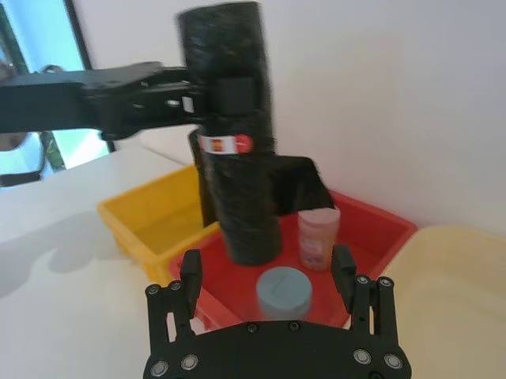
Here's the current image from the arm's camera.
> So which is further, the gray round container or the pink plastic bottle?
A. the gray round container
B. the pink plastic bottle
B
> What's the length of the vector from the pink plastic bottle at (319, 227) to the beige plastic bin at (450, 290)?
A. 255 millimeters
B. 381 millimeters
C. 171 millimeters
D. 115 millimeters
C
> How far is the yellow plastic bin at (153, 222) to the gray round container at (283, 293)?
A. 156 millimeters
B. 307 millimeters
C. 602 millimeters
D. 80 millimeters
B
